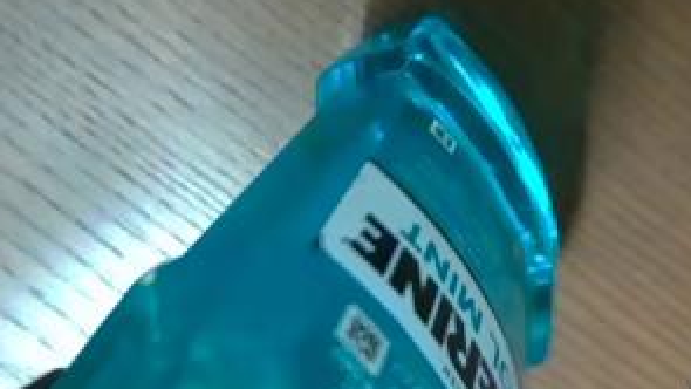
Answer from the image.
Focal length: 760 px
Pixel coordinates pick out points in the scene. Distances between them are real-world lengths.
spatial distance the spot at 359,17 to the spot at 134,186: 0.069 m
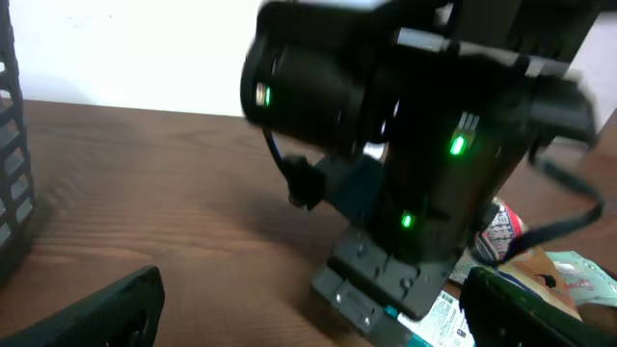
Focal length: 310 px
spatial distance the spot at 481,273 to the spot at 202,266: 0.268 m
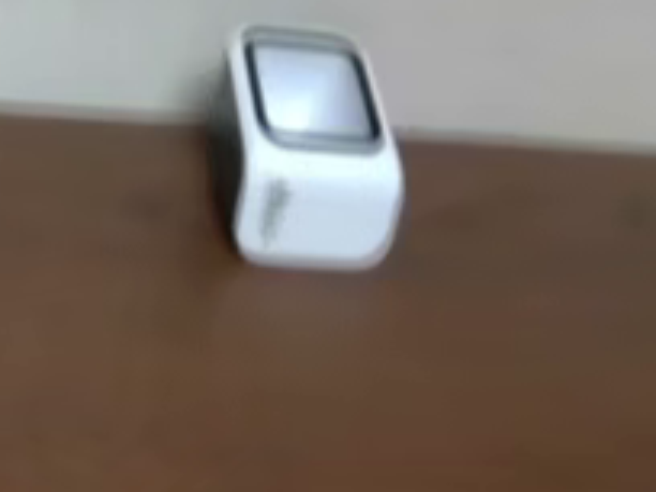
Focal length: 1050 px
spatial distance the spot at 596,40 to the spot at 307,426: 0.396 m
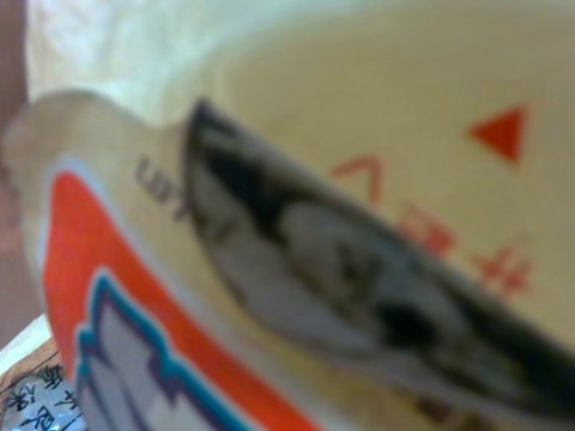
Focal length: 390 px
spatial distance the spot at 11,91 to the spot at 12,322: 0.142 m
